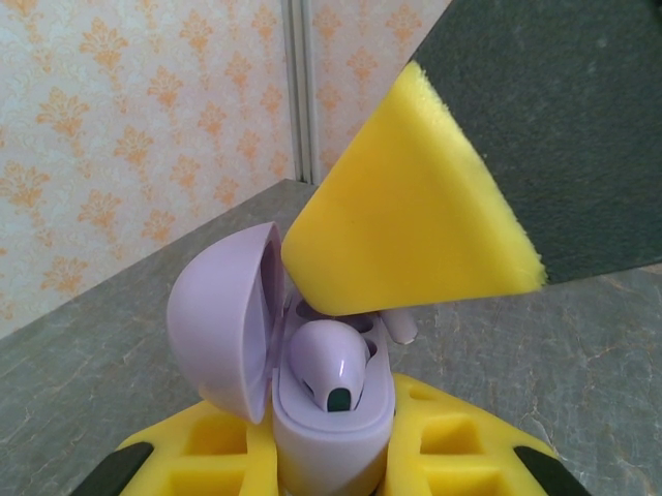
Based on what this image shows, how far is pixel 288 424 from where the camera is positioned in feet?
0.203

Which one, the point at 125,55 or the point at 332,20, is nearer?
the point at 125,55

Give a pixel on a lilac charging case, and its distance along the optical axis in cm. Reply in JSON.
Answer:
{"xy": [329, 428], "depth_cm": 6.1}

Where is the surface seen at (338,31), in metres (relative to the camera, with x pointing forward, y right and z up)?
(0.690, 0.022, 0.371)

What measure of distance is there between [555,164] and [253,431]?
0.201 feet

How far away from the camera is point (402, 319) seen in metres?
0.086

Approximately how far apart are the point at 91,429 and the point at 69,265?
0.237 metres

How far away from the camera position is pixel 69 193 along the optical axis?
0.496 metres

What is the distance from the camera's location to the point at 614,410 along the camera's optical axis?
36.8 centimetres

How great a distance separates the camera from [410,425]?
2.71 inches

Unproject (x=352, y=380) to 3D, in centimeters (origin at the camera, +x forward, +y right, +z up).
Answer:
(6.4, 0.4, -2.1)

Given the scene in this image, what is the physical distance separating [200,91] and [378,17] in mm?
304

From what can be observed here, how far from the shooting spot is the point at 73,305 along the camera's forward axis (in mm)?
522

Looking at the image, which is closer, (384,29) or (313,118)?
(384,29)

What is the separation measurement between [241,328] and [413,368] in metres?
0.388

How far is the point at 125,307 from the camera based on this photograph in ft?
1.687

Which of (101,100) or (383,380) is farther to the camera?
(101,100)

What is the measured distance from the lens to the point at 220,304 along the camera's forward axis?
63 mm
